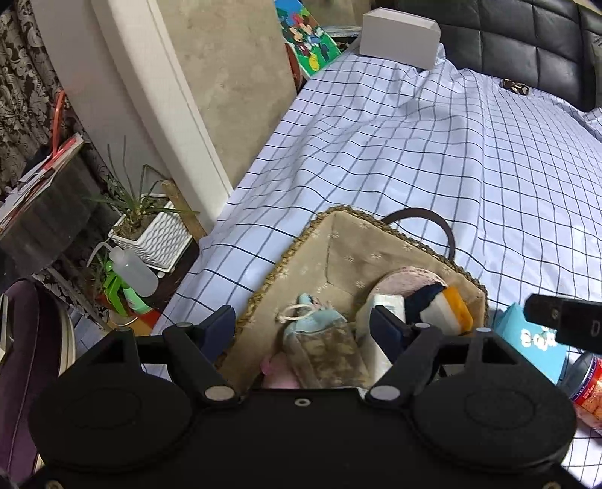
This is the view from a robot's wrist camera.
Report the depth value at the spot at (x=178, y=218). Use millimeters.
It's roughly 539 mm from the lens.
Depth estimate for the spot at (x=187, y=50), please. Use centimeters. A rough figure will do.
Somewhere near 34 cm.
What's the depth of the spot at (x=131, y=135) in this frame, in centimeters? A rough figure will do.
Depth: 41 cm.
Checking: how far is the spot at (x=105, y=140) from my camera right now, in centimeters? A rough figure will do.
Approximately 49 cm.
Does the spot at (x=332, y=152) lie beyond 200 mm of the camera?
Yes
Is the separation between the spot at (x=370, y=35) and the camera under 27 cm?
No
